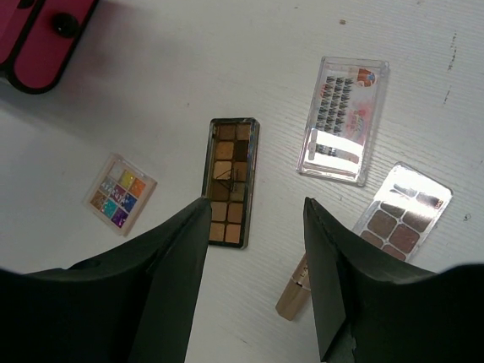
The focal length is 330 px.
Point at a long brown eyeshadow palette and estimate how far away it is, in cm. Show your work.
Location: (233, 137)
Opposite edges: (222, 245), (235, 118)
Size in pixels = sqrt((235 - 222)^2 + (245 - 118)^2) = 128 px
Actual size ≈ 12.9 cm
Depth = focal length * actual size / size in pixels = 330 * 12.9 / 128 = 33.3 cm
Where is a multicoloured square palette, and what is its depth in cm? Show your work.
Location: (122, 189)
Opposite edges: (104, 220), (135, 168)
Size in pixels = sqrt((135 - 104)^2 + (220 - 168)^2) = 61 px
Actual size ≈ 7.0 cm
Depth = focal length * actual size / size in pixels = 330 * 7.0 / 61 = 37.9 cm
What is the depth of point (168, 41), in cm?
40.2
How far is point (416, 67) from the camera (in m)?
0.304
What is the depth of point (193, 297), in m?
0.119
